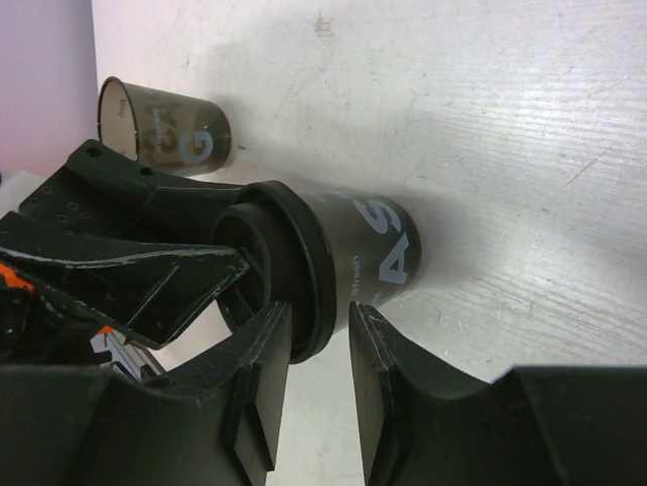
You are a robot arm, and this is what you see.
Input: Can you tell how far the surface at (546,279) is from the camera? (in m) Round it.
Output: 0.19 m
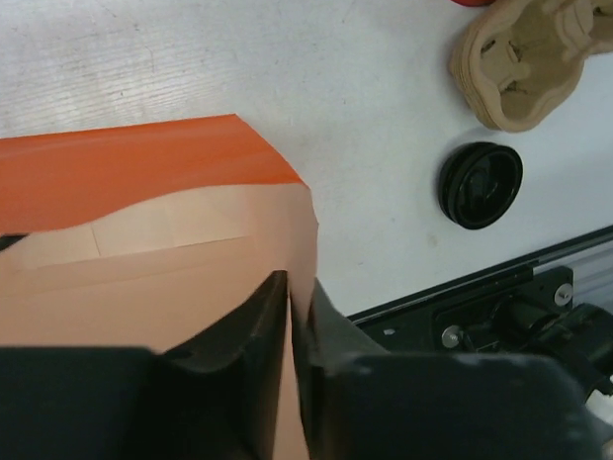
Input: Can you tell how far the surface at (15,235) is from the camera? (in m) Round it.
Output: 0.33 m
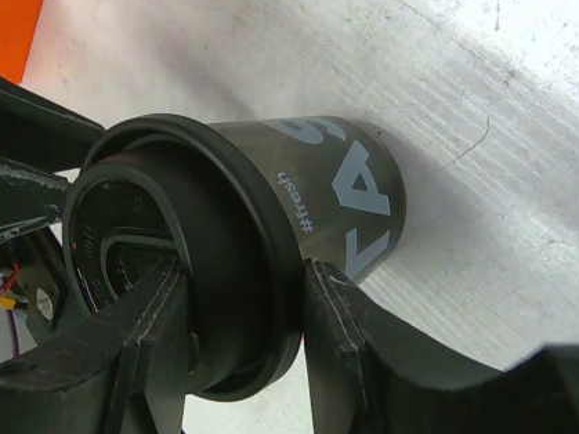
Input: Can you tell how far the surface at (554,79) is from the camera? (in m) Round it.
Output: 0.17 m
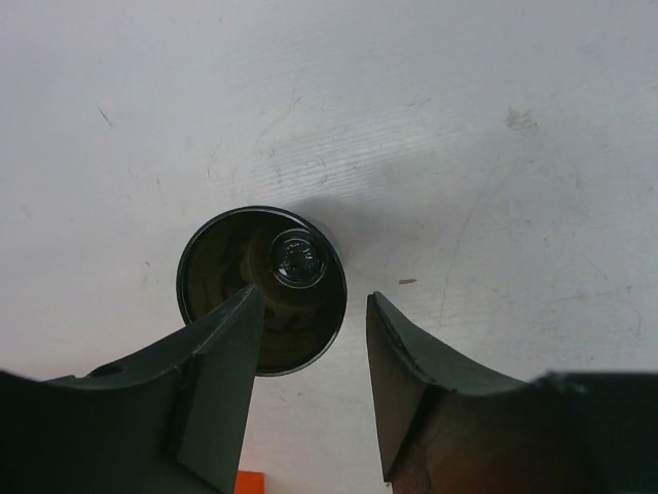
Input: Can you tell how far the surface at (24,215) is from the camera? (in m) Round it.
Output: 0.33 m
